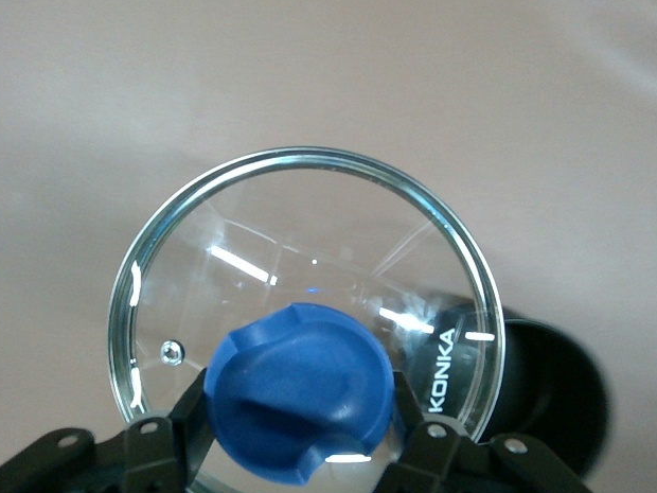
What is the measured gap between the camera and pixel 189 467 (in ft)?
0.38

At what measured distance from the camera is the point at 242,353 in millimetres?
122

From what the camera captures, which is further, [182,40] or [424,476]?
[182,40]

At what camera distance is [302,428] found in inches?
4.97

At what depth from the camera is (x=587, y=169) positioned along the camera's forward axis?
1.301 ft

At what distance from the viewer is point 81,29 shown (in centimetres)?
38.6

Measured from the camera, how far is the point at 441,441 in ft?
0.35

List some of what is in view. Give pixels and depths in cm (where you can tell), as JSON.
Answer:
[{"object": "pot", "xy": [558, 386], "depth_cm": 37.9}, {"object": "clear glass lid", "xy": [294, 232]}]

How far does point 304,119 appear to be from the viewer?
15.47 inches

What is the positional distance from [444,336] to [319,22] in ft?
1.07

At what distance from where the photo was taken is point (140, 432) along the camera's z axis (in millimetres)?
110

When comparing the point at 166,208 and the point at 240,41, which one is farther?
the point at 240,41

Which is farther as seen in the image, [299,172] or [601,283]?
[601,283]

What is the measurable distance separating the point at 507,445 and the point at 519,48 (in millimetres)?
395

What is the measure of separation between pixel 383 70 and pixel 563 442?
0.38 meters

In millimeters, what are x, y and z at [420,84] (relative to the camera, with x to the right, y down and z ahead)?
(87, -154, 390)

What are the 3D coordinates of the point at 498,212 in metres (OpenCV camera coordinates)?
(0.166, -0.033, 0.400)

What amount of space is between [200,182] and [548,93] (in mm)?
362
